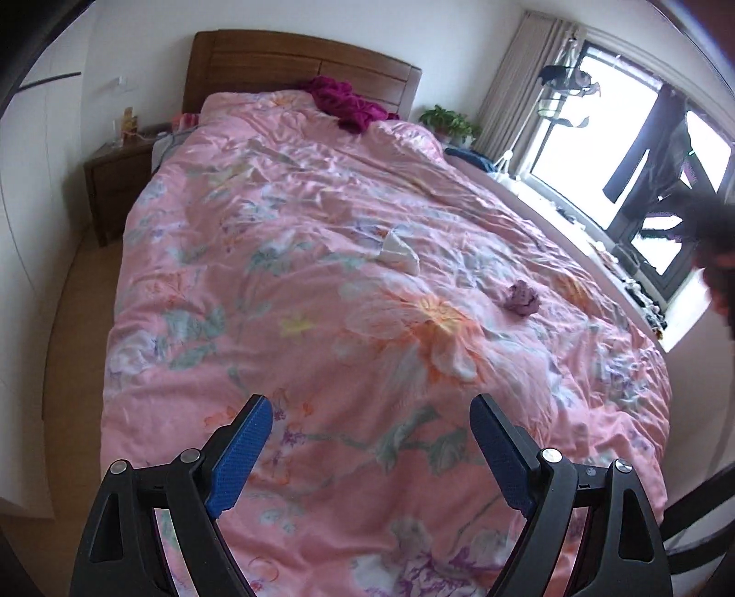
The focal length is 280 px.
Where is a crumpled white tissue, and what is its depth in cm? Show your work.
Location: (398, 250)
Edge pixels: (382, 242), (419, 260)
Size in pixels = √((419 - 382)² + (260 - 242)²) = 41 px
Physical size ≈ 5.9 cm
Depth = focal length × physical size / size in pixels = 280 × 5.9 / 41 = 40.3 cm
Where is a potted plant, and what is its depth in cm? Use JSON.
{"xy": [447, 121], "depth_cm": 165.9}
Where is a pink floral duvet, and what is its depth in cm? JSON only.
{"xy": [322, 284], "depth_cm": 34.6}
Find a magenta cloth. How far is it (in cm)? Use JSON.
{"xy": [344, 103], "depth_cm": 103.1}
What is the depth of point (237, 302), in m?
0.35
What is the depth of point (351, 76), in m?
1.22
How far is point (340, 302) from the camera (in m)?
0.32
